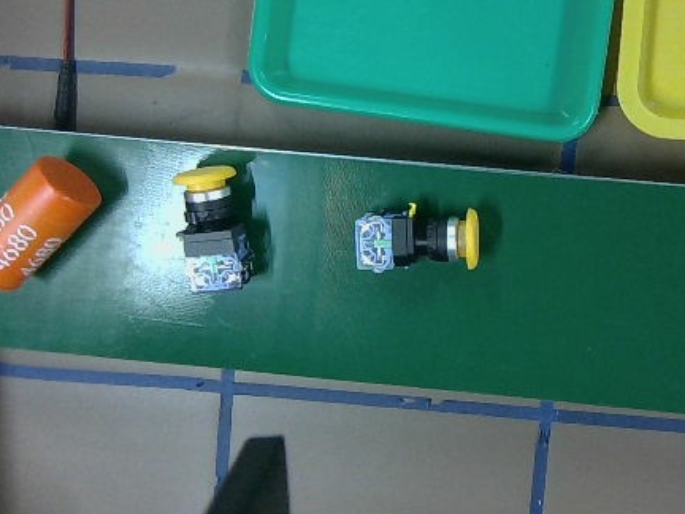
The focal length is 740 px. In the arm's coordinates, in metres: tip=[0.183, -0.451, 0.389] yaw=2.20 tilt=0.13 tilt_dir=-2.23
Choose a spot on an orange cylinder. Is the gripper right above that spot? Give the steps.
Orange cylinder: at (53, 199)
Going straight down, the gripper lands at: (491, 277)
Error right in the image ≈ -0.274 m
Error up in the image ≈ 0.057 m
Image right, in the arm's axes = (cos(yaw), sin(yaw)) = (cos(2.20), sin(2.20)) = (-0.589, 0.808)
Image up, in the arm's axes = (-sin(yaw), cos(yaw)) = (-0.808, -0.589)
Move = error right × image right + error up × image up = -0.274 × (-0.589, 0.808) + 0.057 × (-0.808, -0.589) = (0.115, -0.255) m
Target = tip + move = (0.183, -0.451) + (0.115, -0.255) = (0.298, -0.706) m
Distance to move = √(0.115² + (-0.255)²) = 0.280 m
Lined up (within 0.02 m)? 0.280 ≥ 0.02, so no
